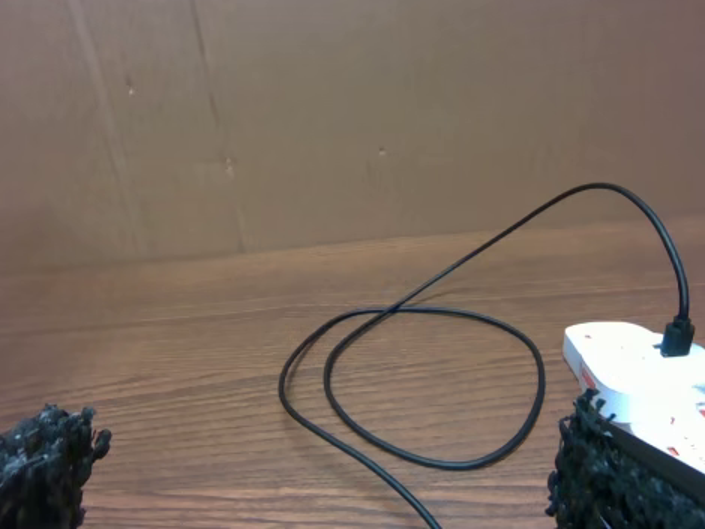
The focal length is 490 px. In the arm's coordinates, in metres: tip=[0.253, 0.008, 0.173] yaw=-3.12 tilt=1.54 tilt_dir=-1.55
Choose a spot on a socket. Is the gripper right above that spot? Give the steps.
Socket: at (663, 382)
Spot straight below the gripper: below the image
Gap right in the image ≈ 0.178 m
Gap up in the image ≈ 0.150 m
Image right, in the arm's axes = (cos(yaw), sin(yaw)) = (cos(-3.12), sin(-3.12)) = (-1.000, -0.022)
Image up, in the arm's axes = (-sin(yaw), cos(yaw)) = (0.022, -1.000)
Move = gap right × image right + gap up × image up = 0.178 × (-1.000, -0.022) + 0.150 × (0.022, -1.000) = (-0.175, -0.154) m
Target = tip + move = (0.253, 0.008) + (-0.175, -0.154) = (0.078, -0.146) m
Length of the move = √((-0.175)² + (-0.154)²) = 0.233 m
Lined up (within 0.02 m)? 0.233 ≥ 0.02, so no
